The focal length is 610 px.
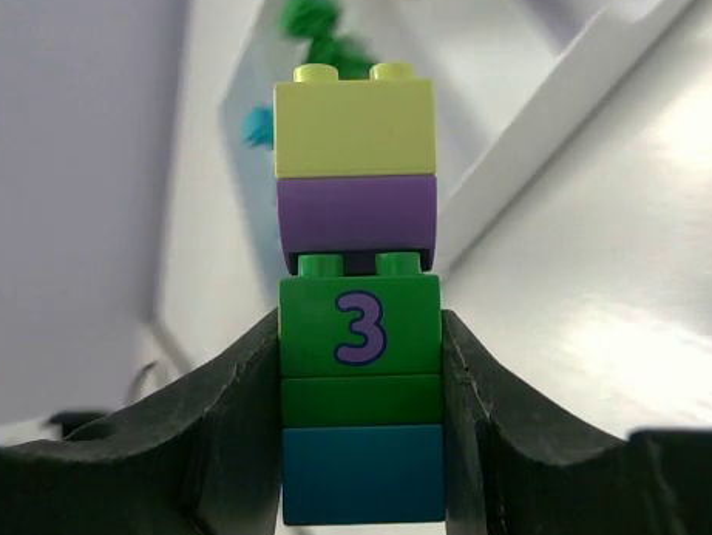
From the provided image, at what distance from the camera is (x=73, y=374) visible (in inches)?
33.87

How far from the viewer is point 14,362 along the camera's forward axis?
0.817m

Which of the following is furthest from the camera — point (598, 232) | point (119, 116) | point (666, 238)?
point (119, 116)

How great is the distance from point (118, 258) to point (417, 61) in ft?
2.046

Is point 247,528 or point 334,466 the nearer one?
point 247,528

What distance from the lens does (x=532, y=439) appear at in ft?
0.236

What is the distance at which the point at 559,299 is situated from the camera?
0.265 metres

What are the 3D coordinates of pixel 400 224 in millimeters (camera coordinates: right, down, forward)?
(9, -9, 122)

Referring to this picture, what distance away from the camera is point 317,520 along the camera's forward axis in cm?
12.0

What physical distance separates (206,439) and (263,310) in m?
0.471

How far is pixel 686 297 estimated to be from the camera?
216 mm

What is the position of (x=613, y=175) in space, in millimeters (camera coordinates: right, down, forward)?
(105, -38, 241)

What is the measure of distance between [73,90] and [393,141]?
75.6cm

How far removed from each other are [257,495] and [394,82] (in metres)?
0.081

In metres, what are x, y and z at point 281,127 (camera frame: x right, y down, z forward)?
(-0.015, -0.028, 0.120)

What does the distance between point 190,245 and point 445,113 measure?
475mm

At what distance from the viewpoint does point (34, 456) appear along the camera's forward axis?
0.144ft

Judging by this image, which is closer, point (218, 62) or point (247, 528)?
point (247, 528)

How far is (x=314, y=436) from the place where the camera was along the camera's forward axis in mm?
120

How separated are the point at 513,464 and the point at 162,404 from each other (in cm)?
5.4

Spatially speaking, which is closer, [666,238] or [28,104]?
[666,238]

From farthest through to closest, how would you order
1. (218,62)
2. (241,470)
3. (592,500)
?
(218,62) → (241,470) → (592,500)

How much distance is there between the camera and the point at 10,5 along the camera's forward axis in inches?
27.66
